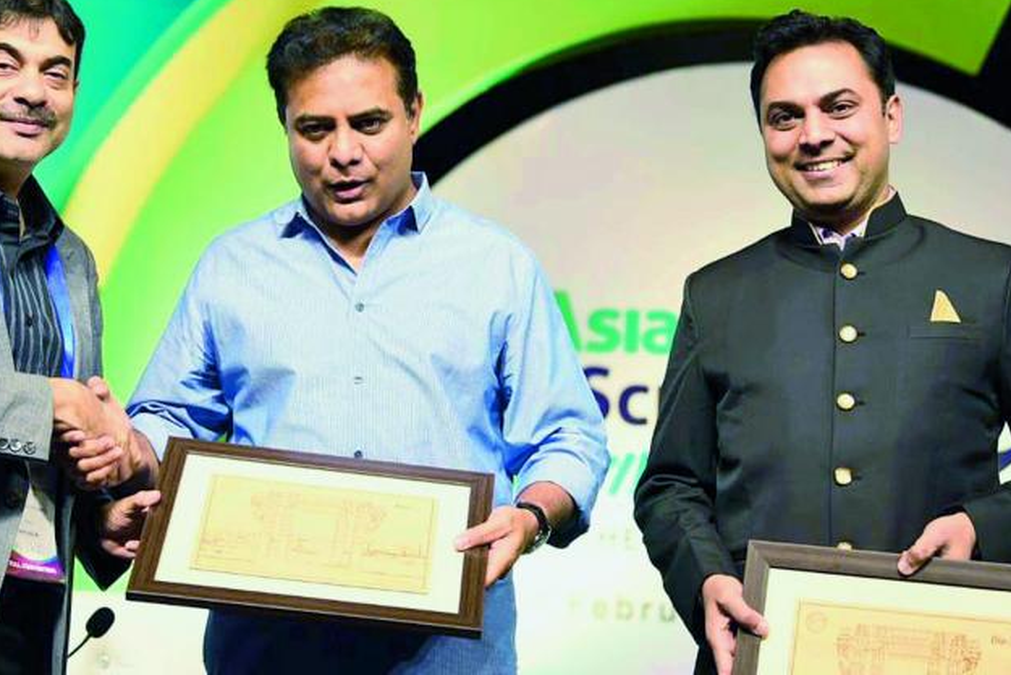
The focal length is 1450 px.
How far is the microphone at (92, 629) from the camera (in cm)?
346.1
